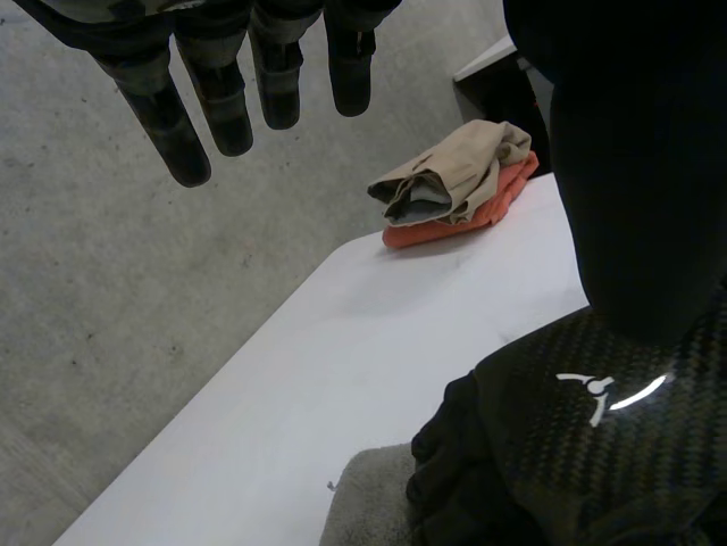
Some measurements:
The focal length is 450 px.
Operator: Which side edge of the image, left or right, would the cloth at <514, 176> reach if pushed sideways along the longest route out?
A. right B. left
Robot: B. left
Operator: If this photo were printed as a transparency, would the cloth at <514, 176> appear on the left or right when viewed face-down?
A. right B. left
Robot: B. left
